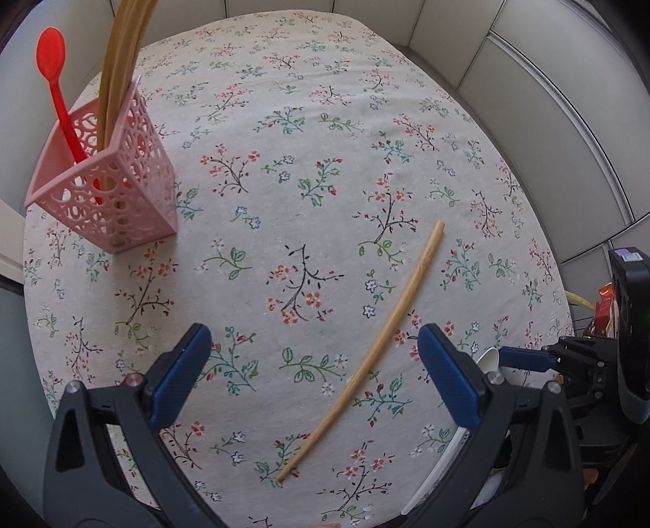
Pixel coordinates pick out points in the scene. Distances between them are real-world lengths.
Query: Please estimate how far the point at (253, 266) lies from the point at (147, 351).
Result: Approx. 4.0 in.
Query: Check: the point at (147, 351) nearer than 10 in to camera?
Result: Yes.
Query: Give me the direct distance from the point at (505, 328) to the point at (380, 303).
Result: Approx. 5.2 in.
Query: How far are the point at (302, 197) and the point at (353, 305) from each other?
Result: Approx. 3.5 in.
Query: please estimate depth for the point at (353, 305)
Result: Approx. 6.6 in.
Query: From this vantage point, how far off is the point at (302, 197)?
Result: Approx. 7.5 in.
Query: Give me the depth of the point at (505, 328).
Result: Approx. 6.8 in.
